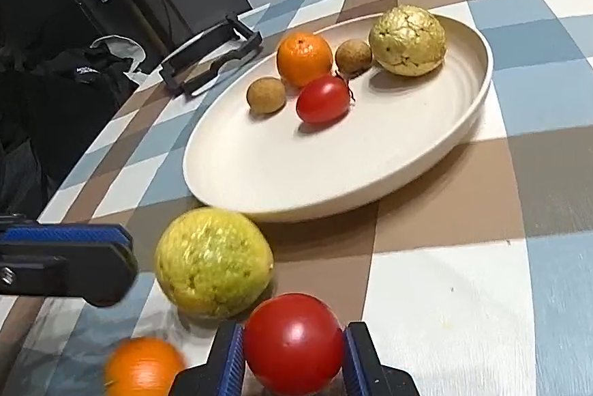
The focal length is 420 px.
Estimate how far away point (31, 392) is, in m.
0.23
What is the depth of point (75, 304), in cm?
27.6
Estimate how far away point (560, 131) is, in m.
0.17
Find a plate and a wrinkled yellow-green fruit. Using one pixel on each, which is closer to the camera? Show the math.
Plate: pixel (273, 167), depth ≈ 25.7 cm
Wrinkled yellow-green fruit: pixel (213, 259), depth ≈ 16.8 cm
Comparison: 16.8 < 25.7
Closer to the camera: wrinkled yellow-green fruit
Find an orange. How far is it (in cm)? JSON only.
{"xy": [141, 371], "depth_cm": 14.7}
